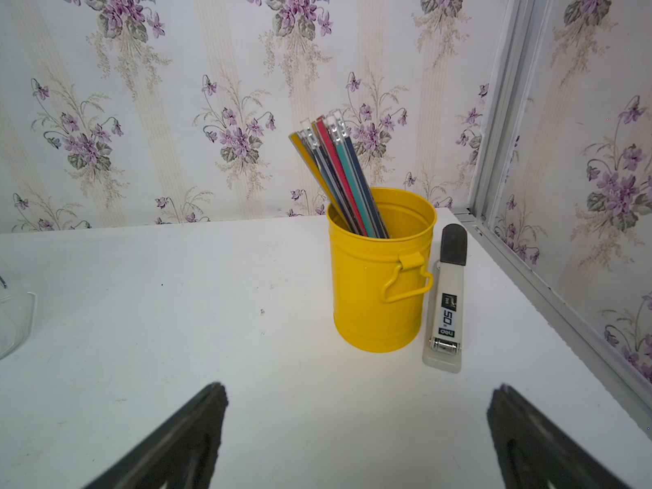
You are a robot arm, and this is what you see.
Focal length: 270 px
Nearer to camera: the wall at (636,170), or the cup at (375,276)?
Going with the cup.
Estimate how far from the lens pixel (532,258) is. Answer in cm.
It's about 41.6 centimeters away.
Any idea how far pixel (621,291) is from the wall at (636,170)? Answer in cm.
Approximately 12.7 centimeters.
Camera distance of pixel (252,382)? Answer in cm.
Somewhere near 24.2 centimeters.
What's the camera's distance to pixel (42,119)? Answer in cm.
46.6 centimeters, roughly.
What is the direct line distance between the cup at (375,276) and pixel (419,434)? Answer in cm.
11.3 centimeters
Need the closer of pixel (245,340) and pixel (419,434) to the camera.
Closer: pixel (419,434)
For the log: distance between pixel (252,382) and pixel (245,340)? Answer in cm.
Just about 4.7 centimeters.
